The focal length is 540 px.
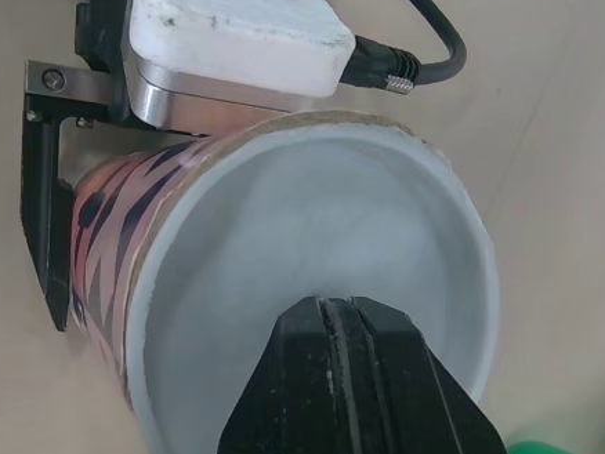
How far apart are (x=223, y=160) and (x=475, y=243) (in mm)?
54

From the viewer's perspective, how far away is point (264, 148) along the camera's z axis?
8.7cm

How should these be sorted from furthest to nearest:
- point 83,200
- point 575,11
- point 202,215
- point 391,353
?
point 575,11 → point 83,200 → point 202,215 → point 391,353

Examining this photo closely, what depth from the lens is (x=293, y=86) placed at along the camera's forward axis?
0.110 metres

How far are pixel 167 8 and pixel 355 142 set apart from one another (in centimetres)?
4.0

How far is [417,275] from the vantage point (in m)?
0.110

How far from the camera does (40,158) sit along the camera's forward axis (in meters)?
0.152

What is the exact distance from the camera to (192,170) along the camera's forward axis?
85 millimetres

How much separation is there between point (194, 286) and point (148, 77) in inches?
1.58

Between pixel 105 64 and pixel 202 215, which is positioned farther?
pixel 105 64

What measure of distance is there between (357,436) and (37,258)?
127 millimetres

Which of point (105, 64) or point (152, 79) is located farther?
point (105, 64)

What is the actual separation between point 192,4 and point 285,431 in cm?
7.6

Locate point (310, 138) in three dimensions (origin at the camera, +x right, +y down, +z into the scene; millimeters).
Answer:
(1, -14, 90)

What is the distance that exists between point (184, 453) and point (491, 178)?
0.809 ft

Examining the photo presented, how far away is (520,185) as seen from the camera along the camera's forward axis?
0.307 metres

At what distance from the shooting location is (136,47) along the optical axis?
101 mm

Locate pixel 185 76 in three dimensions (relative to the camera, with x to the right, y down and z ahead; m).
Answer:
(-0.022, -0.028, 0.103)

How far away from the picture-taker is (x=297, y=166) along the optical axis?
98 mm

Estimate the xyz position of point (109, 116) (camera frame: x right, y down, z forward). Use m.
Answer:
(-0.056, -0.032, 0.159)

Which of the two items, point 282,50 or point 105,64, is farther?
point 105,64

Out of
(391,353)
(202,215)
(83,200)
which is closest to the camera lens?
(391,353)

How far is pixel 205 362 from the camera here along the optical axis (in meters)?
0.098
